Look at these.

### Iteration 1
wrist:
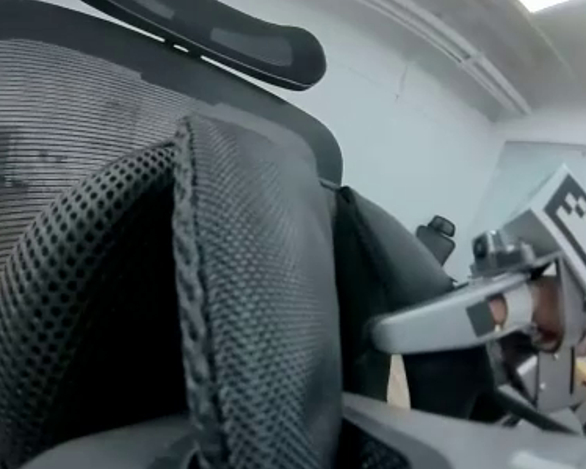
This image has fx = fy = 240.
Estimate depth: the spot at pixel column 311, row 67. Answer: 0.33 metres

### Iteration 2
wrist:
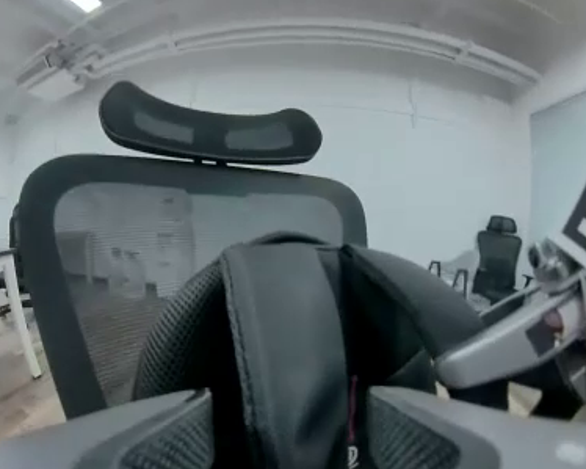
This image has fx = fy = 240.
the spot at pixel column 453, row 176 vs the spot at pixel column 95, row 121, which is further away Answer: the spot at pixel column 95, row 121
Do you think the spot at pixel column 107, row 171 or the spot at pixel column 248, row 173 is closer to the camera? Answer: the spot at pixel column 107, row 171
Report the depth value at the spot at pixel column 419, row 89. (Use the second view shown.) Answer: 2.33 metres
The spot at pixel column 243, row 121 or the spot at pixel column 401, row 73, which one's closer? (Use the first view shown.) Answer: the spot at pixel column 243, row 121
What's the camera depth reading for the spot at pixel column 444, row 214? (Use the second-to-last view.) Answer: 2.67 metres
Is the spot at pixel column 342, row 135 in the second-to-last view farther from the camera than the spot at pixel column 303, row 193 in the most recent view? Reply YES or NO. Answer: YES
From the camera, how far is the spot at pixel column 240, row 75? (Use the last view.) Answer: 2.50 metres
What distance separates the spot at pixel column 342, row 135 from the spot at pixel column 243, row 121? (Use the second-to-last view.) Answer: 2.25 metres
